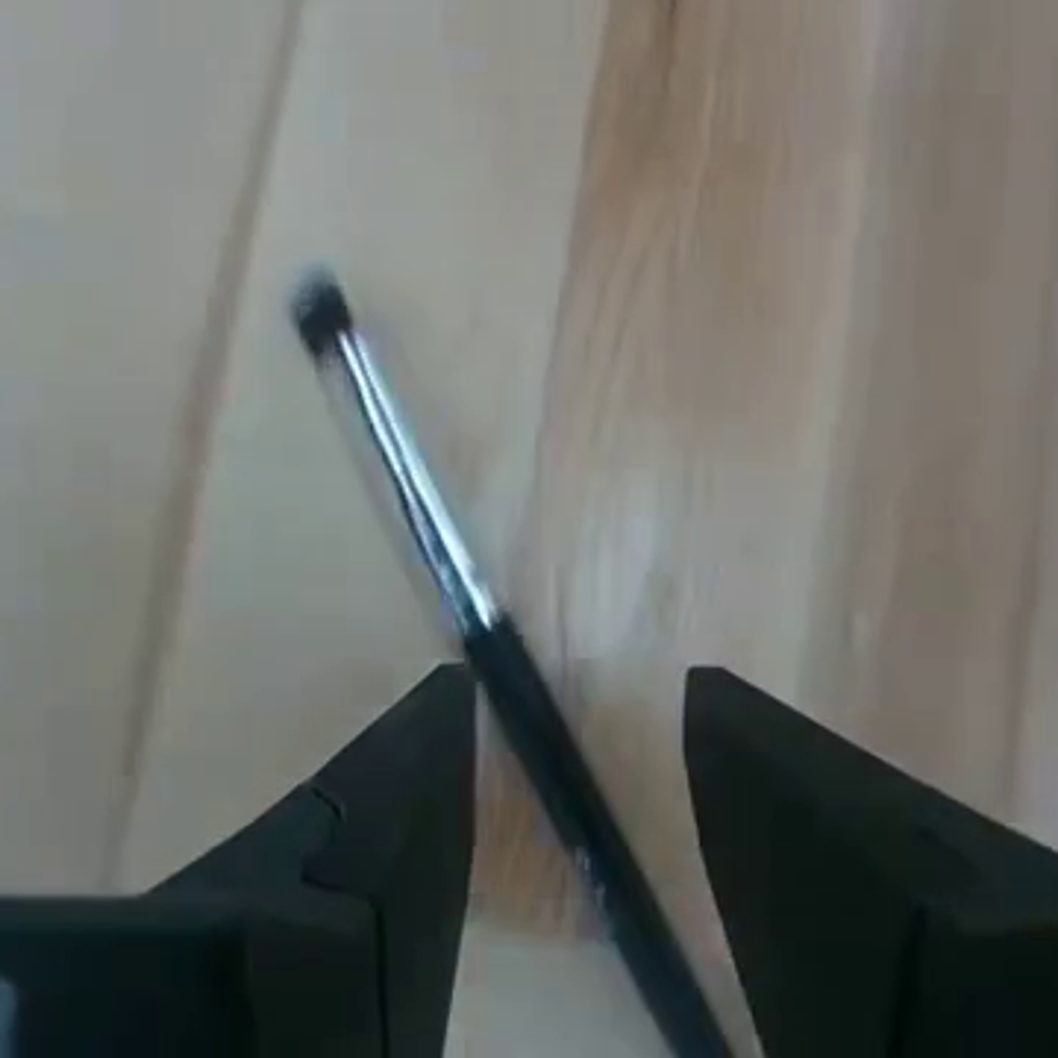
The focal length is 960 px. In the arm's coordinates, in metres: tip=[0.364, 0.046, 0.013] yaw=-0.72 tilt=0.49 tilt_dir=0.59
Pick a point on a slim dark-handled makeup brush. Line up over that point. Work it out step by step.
Slim dark-handled makeup brush: at (504, 665)
Going straight down, the gripper lands at: (542, 686)
Error right in the image ≈ -0.005 m
Error up in the image ≈ 0.003 m
Image right, in the arm's axes = (cos(yaw), sin(yaw)) = (cos(-0.72), sin(-0.72)) = (0.752, -0.659)
Image up, in the arm's axes = (-sin(yaw), cos(yaw)) = (0.659, 0.752)
Move = error right * image right + error up * image up = -0.005 * (0.752, -0.659) + 0.003 * (0.659, 0.752) = (-0.002, 0.006) m
New position = tip + move = (0.364, 0.046) + (-0.002, 0.006) = (0.362, 0.052) m
Distance to move = sqrt((-0.002)^2 + 0.006^2) = 0.006 m
Lined up already (within 0.02 m)? 0.006 < 0.02, so yes
